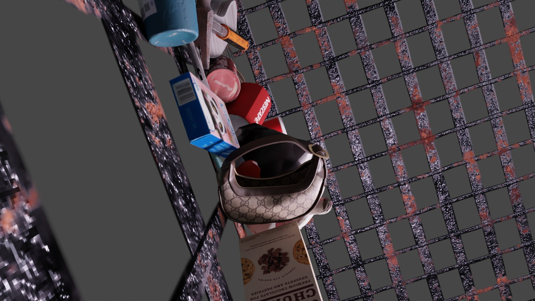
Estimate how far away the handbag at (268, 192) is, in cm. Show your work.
Endpoints: (218, 178), (325, 178)
Physical size: about 15.5 cm
Size in pixels = 325 - 218 = 107 px
Focal length: about 380 px
Depth = focal length * physical size / size in pixels = 380 * 15.5 / 107 = 55.0 cm
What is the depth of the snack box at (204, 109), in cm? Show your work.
Endpoints: (188, 71), (218, 155)
Physical size: about 12.5 cm
Size in pixels = sqrt((218 - 188)^2 + (155 - 71)^2) = 89 px
Depth = focal length * physical size / size in pixels = 380 * 12.5 / 89 = 53.4 cm
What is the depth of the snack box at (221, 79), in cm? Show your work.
Endpoints: (225, 56), (225, 103)
Physical size: about 9.9 cm
Size in pixels = 103 - 56 = 47 px
Depth = focal length * physical size / size in pixels = 380 * 9.9 / 47 = 80.0 cm
